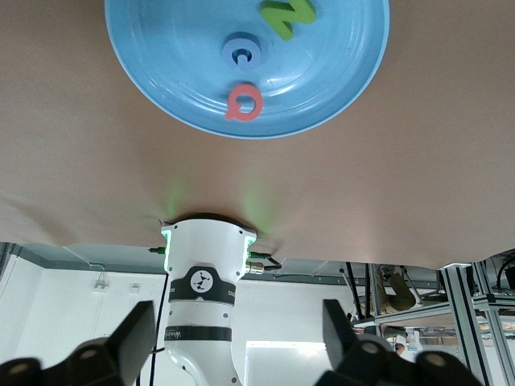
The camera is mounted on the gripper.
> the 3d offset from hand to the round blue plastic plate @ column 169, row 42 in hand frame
You'd move 5.8 centimetres left, 16.8 centimetres up and 9.6 centimetres forward.
